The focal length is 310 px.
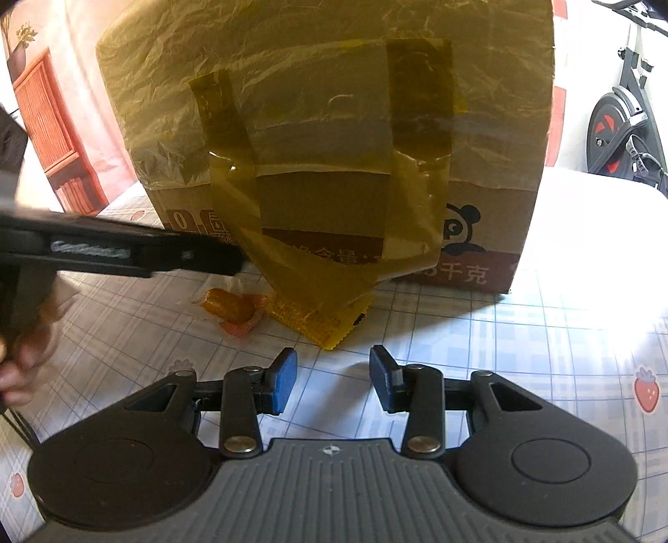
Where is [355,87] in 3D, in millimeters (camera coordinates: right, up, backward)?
(11, 85, -119)

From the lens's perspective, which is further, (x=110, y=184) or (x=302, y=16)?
(x=110, y=184)

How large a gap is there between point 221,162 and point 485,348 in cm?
18.5

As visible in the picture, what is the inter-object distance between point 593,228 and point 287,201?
0.27 meters

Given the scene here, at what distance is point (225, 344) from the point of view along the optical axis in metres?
0.19

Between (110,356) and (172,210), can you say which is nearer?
(110,356)

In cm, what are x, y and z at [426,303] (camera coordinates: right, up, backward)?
(5.9, -1.5, -18.6)

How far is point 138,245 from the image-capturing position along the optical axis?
0.350 feet

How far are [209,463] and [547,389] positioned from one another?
0.524 feet

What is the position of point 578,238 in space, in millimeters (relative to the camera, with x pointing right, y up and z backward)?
(211, 35, -202)

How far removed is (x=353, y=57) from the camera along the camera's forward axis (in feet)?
0.36

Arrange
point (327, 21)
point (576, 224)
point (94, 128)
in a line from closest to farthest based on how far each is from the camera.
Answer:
point (327, 21) < point (576, 224) < point (94, 128)

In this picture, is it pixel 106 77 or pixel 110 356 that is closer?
pixel 106 77

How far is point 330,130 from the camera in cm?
13.8

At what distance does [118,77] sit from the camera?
0.14 meters

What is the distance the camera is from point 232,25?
0.351 ft

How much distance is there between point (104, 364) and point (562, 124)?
76.9 centimetres

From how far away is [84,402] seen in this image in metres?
0.17

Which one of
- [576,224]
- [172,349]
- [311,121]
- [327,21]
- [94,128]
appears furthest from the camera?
[94,128]

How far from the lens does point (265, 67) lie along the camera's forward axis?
0.12m

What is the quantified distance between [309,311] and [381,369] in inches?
2.81

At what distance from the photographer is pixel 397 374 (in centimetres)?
10.1

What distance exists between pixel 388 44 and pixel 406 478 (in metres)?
0.14
